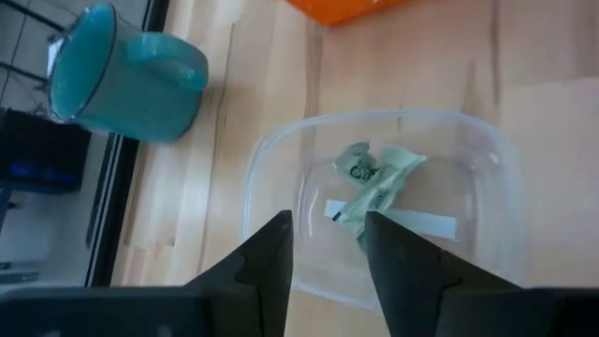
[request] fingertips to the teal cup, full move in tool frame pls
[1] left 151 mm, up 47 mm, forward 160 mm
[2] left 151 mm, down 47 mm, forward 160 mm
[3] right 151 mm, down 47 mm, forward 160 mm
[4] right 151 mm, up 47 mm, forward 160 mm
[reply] 1
